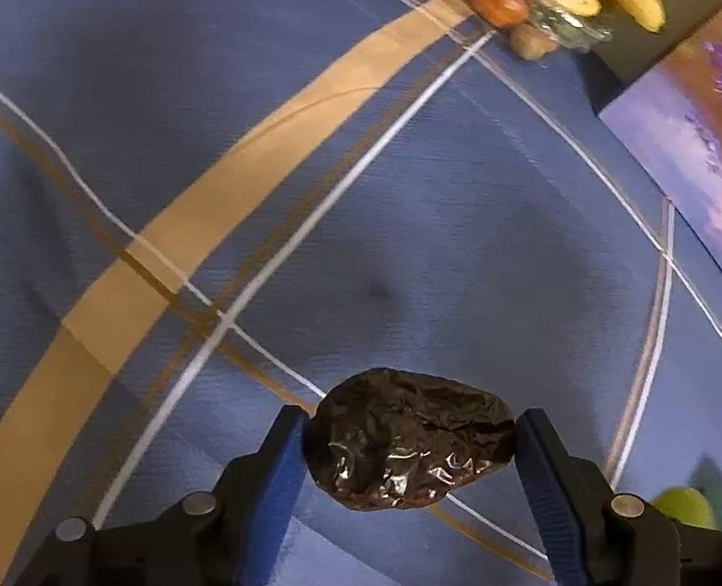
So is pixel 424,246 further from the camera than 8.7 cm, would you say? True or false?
True

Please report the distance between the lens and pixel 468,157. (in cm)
Approx. 21.9 cm

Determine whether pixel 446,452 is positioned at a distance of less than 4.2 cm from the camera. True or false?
False

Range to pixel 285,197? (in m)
Approx. 0.175 m

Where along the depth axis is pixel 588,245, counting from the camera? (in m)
Approx. 0.237 m

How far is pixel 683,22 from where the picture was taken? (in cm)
Approx. 26.7 cm

